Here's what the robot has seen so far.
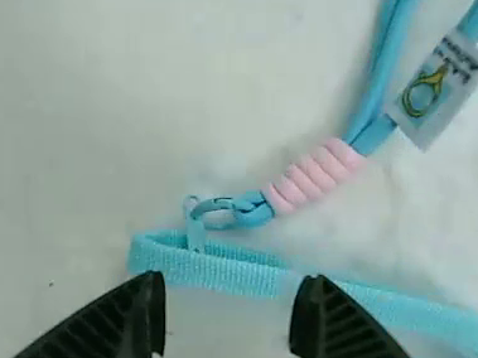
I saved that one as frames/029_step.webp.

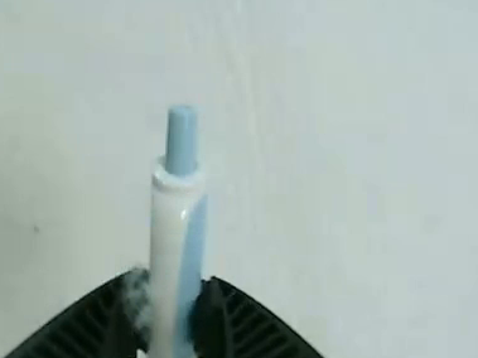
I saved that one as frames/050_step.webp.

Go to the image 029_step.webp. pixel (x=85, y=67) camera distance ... 0.212 m.
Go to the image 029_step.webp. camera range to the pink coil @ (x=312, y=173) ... 0.193 m.
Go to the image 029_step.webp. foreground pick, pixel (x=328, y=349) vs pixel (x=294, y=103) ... Pixel (x=328, y=349).
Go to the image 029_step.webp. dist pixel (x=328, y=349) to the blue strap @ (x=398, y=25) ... 0.118 m.
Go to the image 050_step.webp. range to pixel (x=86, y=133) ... 0.265 m.
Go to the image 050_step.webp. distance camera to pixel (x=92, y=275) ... 0.253 m.
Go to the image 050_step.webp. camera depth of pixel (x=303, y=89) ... 0.267 m.
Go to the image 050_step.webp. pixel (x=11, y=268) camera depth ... 0.254 m.
